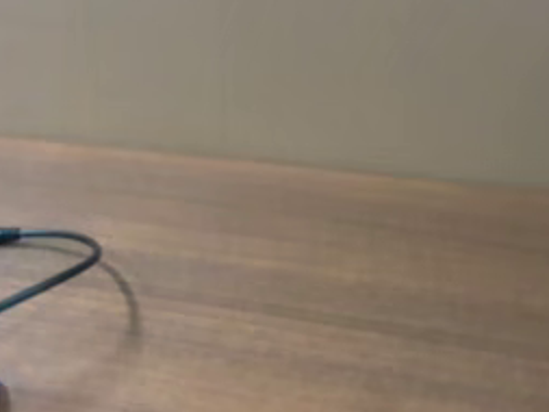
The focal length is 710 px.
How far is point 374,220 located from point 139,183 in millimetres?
208

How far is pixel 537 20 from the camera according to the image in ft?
1.80

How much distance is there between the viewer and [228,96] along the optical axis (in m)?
0.65

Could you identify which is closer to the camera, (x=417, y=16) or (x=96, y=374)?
(x=96, y=374)

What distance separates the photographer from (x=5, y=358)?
410 millimetres

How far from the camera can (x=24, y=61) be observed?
68.5 centimetres

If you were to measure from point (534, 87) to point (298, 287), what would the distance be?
0.893 feet

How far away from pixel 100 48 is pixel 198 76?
0.10m

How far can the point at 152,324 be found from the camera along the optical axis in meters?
0.44

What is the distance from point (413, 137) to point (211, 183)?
183 millimetres

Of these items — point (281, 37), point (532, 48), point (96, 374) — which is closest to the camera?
point (96, 374)

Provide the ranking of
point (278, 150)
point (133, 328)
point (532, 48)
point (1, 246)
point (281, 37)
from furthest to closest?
point (278, 150) → point (281, 37) → point (532, 48) → point (1, 246) → point (133, 328)

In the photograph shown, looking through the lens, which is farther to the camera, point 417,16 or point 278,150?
point 278,150

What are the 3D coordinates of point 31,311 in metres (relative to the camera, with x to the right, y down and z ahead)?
(-0.151, 0.066, 0.451)

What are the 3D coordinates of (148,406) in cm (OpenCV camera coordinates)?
(-6.5, 10.4, 37.4)

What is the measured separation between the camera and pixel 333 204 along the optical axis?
0.58 m

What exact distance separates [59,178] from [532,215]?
1.329 ft

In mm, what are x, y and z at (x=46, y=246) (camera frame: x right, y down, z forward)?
(-165, 29, 524)

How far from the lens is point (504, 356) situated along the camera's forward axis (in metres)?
0.40

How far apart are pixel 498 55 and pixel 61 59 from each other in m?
0.40

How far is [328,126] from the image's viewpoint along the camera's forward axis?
2.083 ft

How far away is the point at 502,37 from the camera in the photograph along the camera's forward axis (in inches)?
22.16

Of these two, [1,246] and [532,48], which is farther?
[532,48]
